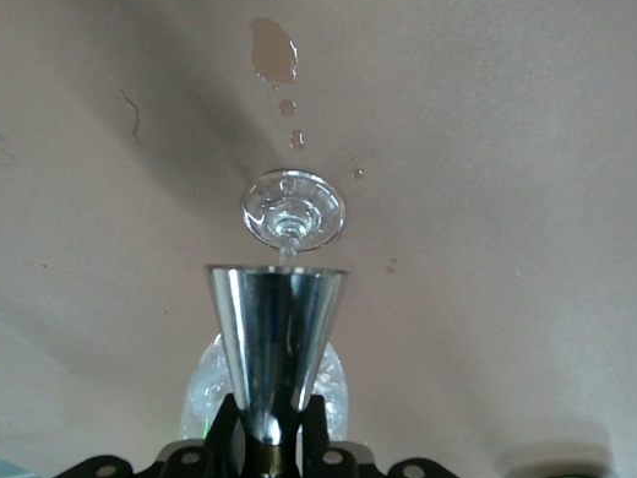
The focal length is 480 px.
Question: So how far away from us is the spot at pixel (102,197) in this picture?
Answer: 32.5 centimeters.

Question: closest to cam between the steel jigger near (276,330) and the spot at pixel (281,53)?
Answer: The steel jigger near (276,330).

Question: Guess how far the spot at pixel (538,80) is from the lens.
Answer: 25.5 centimeters.

Question: Give me the range from the camera to the spot at pixel (371,325).
Answer: 40.6 centimeters.

Question: Give me the depth of the spot at pixel (294,460).
Answer: 13.6 centimeters.

Question: Which has more distance from the camera: the spot at pixel (490,30) or the spot at pixel (271,278)?
Answer: The spot at pixel (490,30).

Question: How far would I have to move to get from the spot at pixel (281,53) to the steel jigger near (276,330) in a straight line?
Answer: 17.5 centimeters.

Question: Estimate, in the real 3D scene, the distance from the spot at pixel (271,278) to the spot at pixel (294,460).
Answer: 5.7 centimeters.

